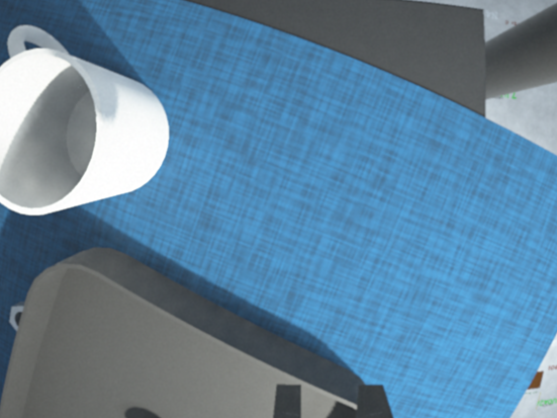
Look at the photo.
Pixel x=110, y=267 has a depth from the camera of 27.9 centimetres.
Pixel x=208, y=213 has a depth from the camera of 30.6 centimetres.
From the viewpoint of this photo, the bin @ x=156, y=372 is 32.1 centimetres away.
